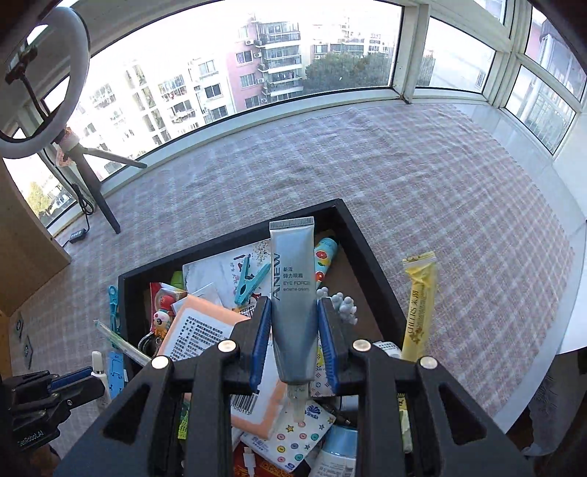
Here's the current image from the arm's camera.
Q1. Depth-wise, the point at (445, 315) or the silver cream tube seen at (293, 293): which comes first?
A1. Closer: the silver cream tube seen at (293, 293)

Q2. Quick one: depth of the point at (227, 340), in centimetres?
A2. Somewhere near 8.1 centimetres.

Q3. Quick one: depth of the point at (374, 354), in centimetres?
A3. That's 7.3 centimetres.

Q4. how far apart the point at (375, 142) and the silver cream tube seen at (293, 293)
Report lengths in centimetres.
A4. I'd say 40.5 centimetres.

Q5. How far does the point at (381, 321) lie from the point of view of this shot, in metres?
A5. It's about 0.226 metres away.

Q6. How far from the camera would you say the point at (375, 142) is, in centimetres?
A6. Roughly 40.2 centimetres from the viewpoint.

